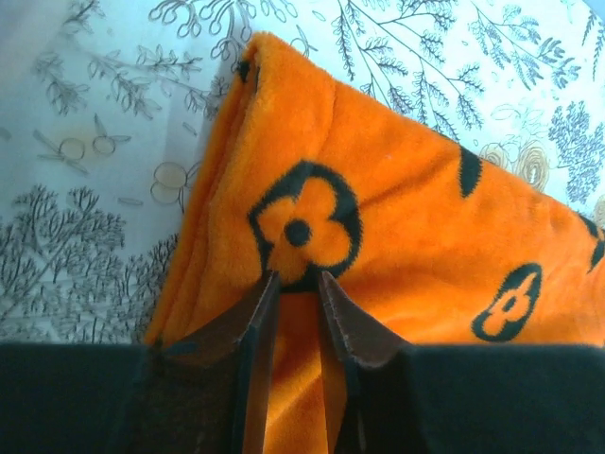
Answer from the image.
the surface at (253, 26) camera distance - 13.1 cm
